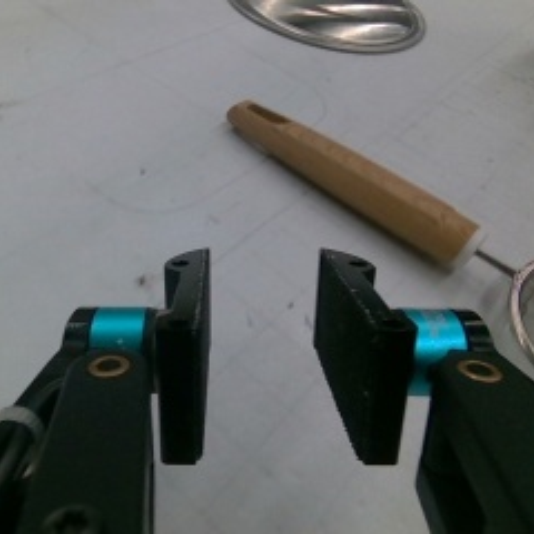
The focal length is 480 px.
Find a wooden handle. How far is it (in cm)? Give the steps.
Position in the image: (390, 201)
Edge pixels: (234, 105), (473, 252)
Span in pixels = √((473 − 234)² + (252 − 105)²) = 281 px
Physical span ≈ 12.1 cm
Depth = focal length × physical span ÷ span in pixels = 480 × 12.1 ÷ 281 = 20.7 cm
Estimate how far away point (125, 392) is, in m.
0.063
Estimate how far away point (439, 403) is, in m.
0.068
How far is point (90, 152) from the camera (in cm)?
20.7
